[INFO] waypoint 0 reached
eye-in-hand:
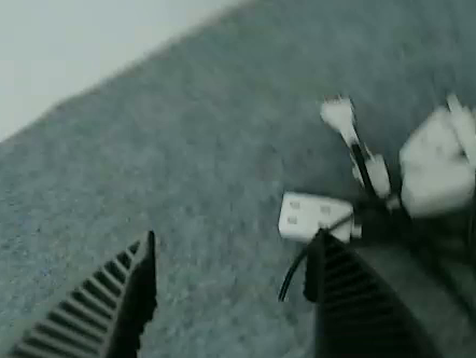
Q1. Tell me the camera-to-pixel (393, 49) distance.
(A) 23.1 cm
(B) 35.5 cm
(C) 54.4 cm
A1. B

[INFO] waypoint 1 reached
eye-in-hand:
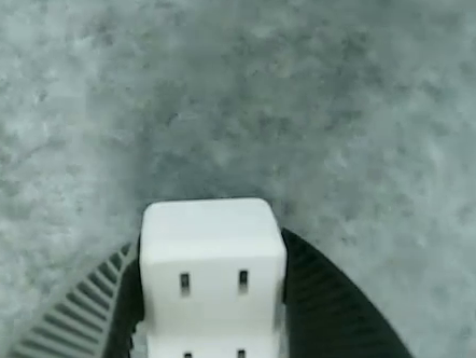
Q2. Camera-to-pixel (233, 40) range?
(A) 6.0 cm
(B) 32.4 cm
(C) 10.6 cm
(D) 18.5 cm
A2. C

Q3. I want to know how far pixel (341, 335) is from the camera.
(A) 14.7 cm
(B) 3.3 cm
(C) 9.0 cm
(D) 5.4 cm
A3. C

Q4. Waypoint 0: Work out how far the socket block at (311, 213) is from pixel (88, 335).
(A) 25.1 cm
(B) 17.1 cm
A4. A

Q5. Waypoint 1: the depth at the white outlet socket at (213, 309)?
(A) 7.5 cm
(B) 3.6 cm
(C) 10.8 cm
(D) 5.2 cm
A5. C

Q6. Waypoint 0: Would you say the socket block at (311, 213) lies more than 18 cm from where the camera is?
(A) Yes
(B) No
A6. A

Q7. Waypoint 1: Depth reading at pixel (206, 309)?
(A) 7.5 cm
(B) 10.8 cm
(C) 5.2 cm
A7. B

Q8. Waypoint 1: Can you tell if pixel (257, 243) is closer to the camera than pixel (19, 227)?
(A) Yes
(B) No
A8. A

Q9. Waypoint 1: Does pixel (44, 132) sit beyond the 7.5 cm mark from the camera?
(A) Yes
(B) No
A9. A

